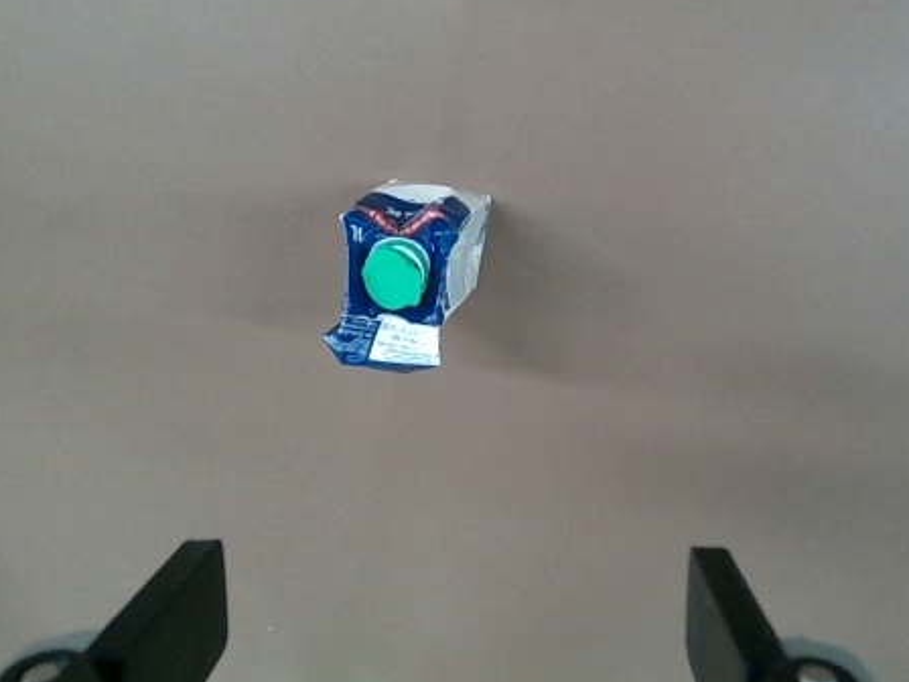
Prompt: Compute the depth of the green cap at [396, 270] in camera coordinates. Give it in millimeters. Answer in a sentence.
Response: The green cap at [396, 270] lies at roughly 381 millimeters from the camera.

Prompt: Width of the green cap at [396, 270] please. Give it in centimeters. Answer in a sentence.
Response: The real width of the green cap at [396, 270] is roughly 3.4 centimeters.

